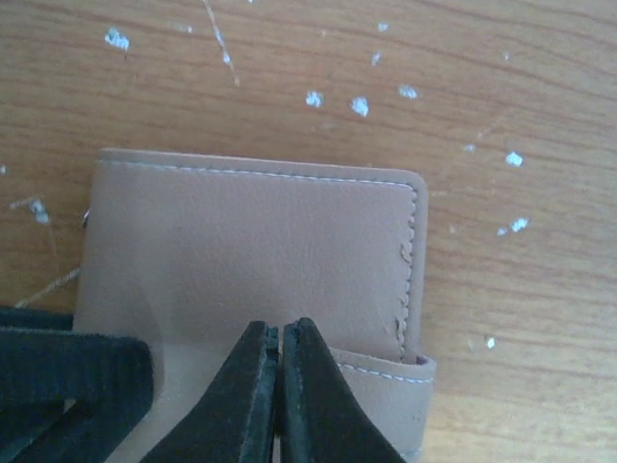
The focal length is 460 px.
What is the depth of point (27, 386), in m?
0.072
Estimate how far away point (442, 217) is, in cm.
12.2
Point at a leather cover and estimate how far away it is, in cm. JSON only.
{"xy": [204, 245], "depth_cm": 10.0}
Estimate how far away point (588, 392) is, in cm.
12.4
